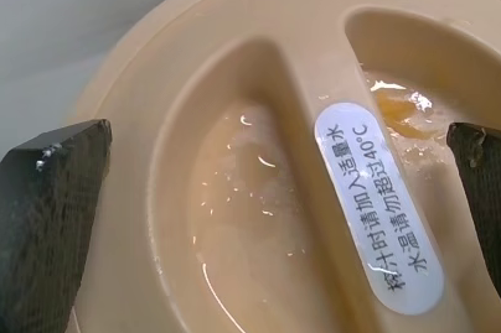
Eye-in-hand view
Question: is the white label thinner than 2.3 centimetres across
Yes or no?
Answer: Yes

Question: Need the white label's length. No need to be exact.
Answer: 4 centimetres

